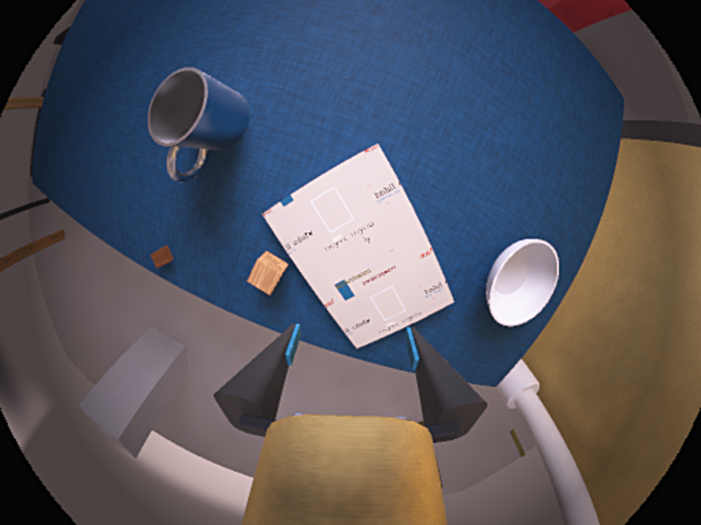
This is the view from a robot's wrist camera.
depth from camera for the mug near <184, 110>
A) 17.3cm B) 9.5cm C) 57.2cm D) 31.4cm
A)
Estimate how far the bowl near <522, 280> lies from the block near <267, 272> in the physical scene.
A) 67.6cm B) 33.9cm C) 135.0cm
B)
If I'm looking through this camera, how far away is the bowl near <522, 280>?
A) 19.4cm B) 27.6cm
B)
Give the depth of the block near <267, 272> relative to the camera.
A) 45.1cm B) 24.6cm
B)
